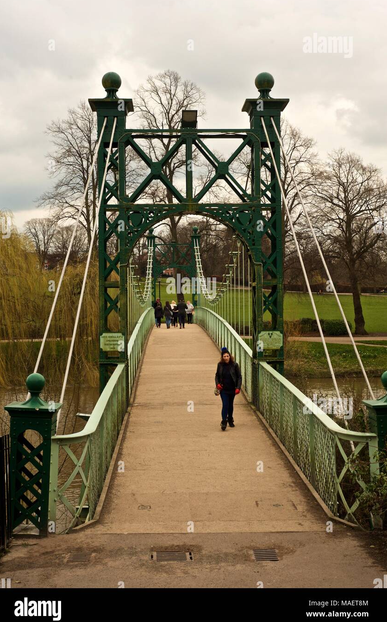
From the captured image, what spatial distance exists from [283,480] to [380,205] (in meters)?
29.7

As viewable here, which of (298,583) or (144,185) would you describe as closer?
(298,583)

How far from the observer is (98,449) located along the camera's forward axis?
7425 millimetres

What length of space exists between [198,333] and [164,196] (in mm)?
13982

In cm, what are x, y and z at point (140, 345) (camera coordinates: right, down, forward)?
(-144, 94, 1977)

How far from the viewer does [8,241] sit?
22.6 meters

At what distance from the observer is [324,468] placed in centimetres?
697

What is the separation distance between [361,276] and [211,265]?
1401 cm

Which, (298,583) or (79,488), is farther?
(79,488)

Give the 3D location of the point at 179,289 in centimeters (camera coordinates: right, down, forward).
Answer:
(-82, -127, 4193)

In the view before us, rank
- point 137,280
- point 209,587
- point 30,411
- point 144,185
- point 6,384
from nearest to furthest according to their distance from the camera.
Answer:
point 209,587 < point 30,411 < point 144,185 < point 6,384 < point 137,280

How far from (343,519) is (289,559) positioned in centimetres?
121

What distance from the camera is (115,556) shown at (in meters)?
5.50

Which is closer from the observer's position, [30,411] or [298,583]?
[298,583]

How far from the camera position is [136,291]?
78.3 feet

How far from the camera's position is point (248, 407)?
40.4ft

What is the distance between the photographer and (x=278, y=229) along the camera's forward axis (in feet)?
39.2

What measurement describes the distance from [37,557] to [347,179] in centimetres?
3389

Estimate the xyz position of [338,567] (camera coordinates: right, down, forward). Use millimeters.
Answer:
(1045, 1852, 5210)

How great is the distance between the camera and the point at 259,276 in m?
11.9

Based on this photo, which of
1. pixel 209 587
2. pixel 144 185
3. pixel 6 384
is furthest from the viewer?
pixel 6 384

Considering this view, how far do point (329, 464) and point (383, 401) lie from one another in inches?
33.0

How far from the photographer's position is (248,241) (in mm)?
11818
